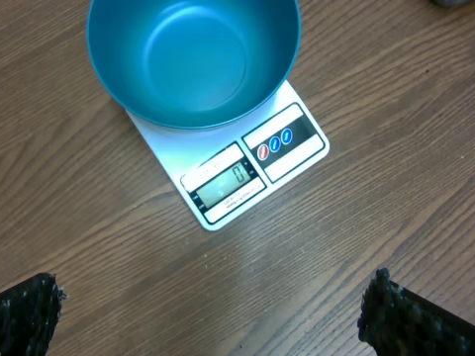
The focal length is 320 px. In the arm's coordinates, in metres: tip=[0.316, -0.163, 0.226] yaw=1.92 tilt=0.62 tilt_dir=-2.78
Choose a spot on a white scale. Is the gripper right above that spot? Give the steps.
White scale: pixel (232, 162)
Where the gripper would land: (218, 250)
Offset right in the picture ~ 0.012 m
Offset up in the picture ~ 0.086 m
Picture right, in the arm's axes = (cos(yaw), sin(yaw)) = (cos(1.92), sin(1.92)) = (-0.342, 0.940)
Picture up, in the arm's axes = (-sin(yaw), cos(yaw)) = (-0.940, -0.342)
Move = offset right * picture right + offset up * picture up = 0.012 * (-0.342, 0.940) + 0.086 * (-0.940, -0.342) = (-0.085, -0.018) m
Goal = tip + move = (0.316, -0.163) + (-0.085, -0.018) = (0.231, -0.181) m
Distance to move = sqrt((-0.085)**2 + (-0.018)**2) = 0.087 m
Lined up (within 0.02 m)? 0.087 >= 0.02, so no
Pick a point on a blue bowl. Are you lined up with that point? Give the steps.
Blue bowl: pixel (194, 57)
Where the gripper would land: (218, 250)
Offset right in the picture ~ -0.025 m
Offset up in the picture ~ 0.186 m
Picture right, in the arm's axes = (cos(yaw), sin(yaw)) = (cos(1.92), sin(1.92)) = (-0.342, 0.940)
Picture up, in the arm's axes = (-sin(yaw), cos(yaw)) = (-0.940, -0.342)
Move = offset right * picture right + offset up * picture up = -0.025 * (-0.342, 0.940) + 0.186 * (-0.940, -0.342) = (-0.166, -0.087) m
Goal = tip + move = (0.316, -0.163) + (-0.166, -0.087) = (0.150, -0.250) m
Distance to move = sqrt((-0.166)**2 + (-0.087)**2) = 0.187 m
Lined up (within 0.02 m)? 0.187 >= 0.02, so no
